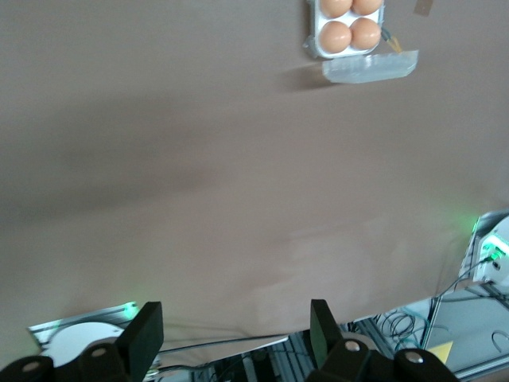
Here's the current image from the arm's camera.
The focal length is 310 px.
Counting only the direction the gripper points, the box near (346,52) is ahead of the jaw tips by 305 mm.
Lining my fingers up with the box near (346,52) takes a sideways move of 140 mm to the right.
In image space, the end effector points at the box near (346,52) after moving up.
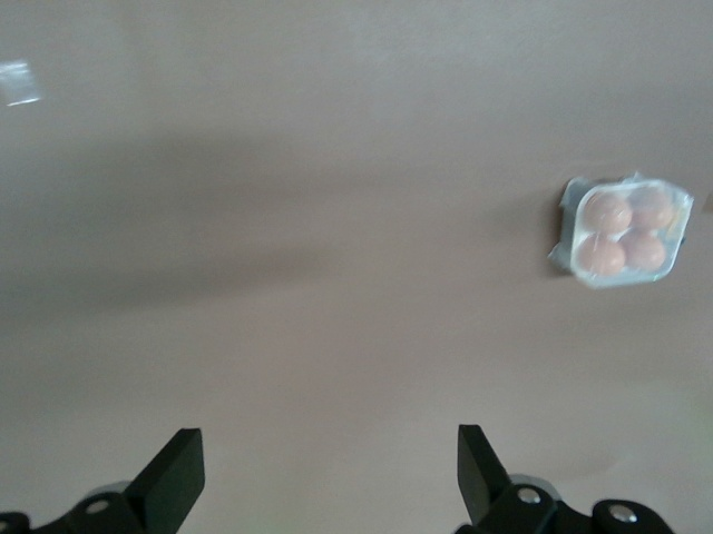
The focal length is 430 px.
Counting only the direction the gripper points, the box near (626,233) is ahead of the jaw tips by 289 mm.
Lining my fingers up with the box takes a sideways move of 287 mm to the right.
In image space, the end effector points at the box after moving up.
